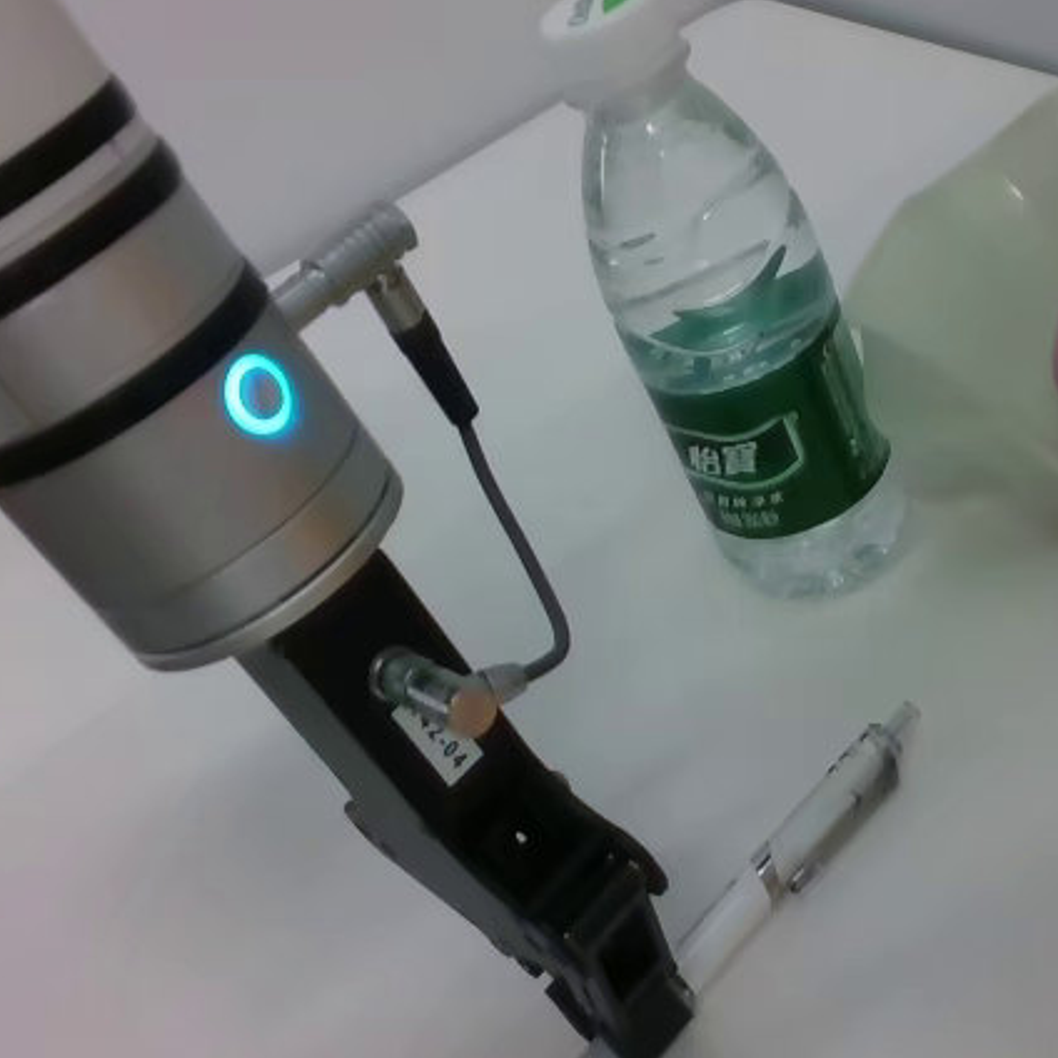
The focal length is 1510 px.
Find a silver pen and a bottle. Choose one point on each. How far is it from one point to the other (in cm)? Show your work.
Silver pen: pixel (864, 777), depth ≈ 38.1 cm
Bottle: pixel (714, 283), depth ≈ 38.3 cm
Offset in the image plane ≈ 13.1 cm
Depth offset = 38.3 − 38.1 = 0.2 cm
Straight-line distance = √(offset in the image plane² + depth offset²) = √(13.1² + 0.2²) = 13.1 cm
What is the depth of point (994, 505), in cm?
45.3
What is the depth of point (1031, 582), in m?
0.42
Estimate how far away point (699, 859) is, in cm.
39.1
